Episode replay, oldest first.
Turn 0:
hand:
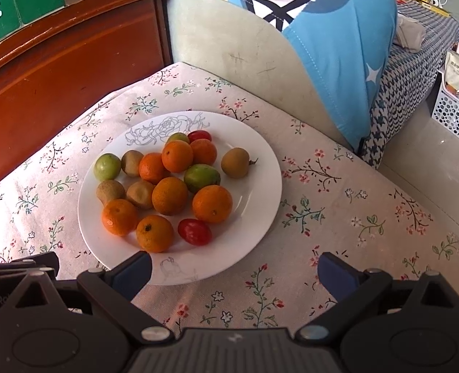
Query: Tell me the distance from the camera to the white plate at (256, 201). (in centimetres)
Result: 23.8
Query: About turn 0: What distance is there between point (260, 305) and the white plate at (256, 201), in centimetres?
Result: 9.1
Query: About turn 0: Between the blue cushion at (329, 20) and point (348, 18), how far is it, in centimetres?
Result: 2.0
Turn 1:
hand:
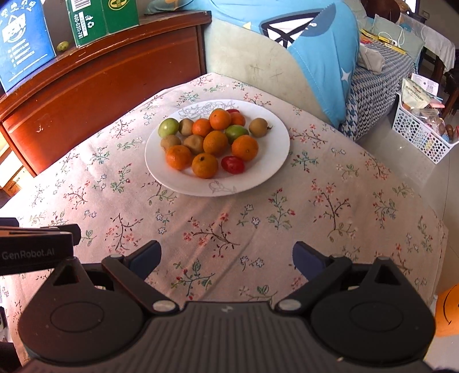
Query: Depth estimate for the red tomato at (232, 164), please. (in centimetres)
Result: 25.1
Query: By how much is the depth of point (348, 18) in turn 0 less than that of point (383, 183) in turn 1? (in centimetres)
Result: 5.6
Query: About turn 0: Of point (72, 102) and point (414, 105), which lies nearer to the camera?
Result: point (72, 102)
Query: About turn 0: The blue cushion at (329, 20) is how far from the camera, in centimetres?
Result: 19.9
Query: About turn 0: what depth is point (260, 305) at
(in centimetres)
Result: 19.5
